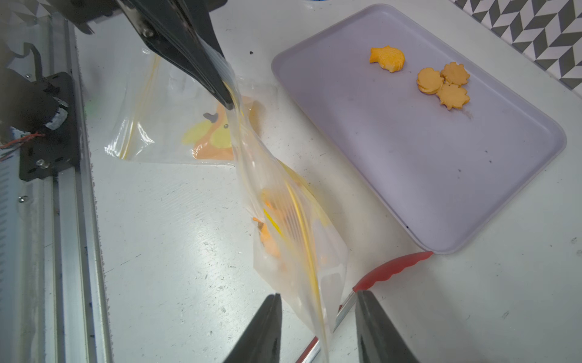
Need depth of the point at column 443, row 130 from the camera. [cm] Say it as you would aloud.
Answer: Thirty centimetres.
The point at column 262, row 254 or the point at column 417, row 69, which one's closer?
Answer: The point at column 262, row 254.
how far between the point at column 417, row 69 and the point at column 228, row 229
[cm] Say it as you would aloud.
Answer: Thirty-nine centimetres.
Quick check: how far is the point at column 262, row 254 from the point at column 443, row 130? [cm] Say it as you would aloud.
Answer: Thirty centimetres.
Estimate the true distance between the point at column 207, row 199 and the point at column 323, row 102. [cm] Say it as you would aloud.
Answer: Twenty-two centimetres.
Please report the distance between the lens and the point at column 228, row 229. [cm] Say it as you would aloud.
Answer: Twenty-five centimetres.
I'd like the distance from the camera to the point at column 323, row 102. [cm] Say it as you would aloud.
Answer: Thirty-three centimetres.
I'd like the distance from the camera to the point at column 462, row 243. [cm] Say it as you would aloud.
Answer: Twenty-four centimetres.
